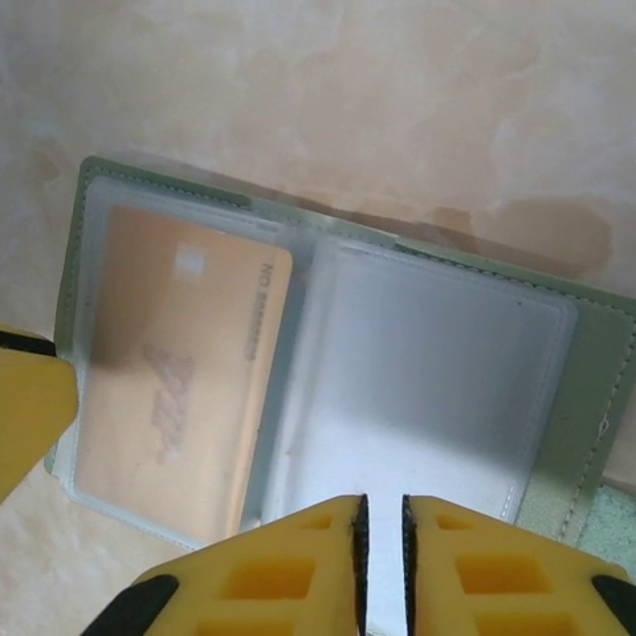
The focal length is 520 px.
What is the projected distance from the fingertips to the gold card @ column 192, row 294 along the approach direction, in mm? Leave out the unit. 56
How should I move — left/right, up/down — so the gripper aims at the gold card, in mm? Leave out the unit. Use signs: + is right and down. (-50, -21)
